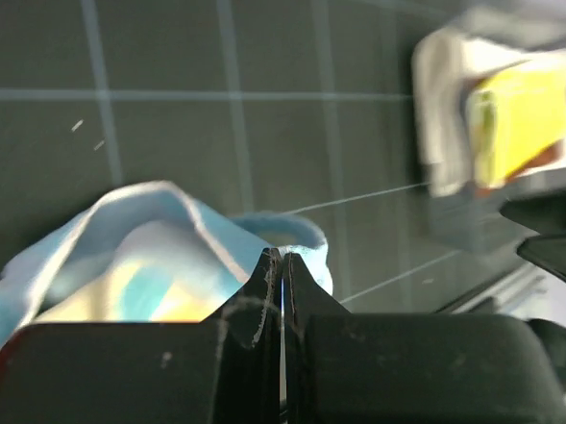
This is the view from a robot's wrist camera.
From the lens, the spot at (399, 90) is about 46.6 cm away.
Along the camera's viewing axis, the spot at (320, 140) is 39.0 cm out.
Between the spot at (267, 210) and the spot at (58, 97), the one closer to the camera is the spot at (58, 97).
